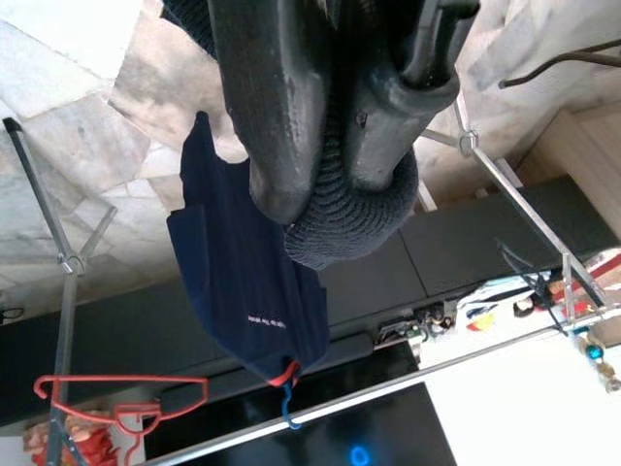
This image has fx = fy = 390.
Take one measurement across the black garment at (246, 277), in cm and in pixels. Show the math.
Actual size ~ 51.9 cm
Opposite edges: (181, 171), (302, 369)
Apparent size = sqrt((302 - 181)**2 + (369 - 171)**2) = 232 px
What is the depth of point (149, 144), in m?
1.084
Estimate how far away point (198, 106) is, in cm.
102.7
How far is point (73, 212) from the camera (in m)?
1.232
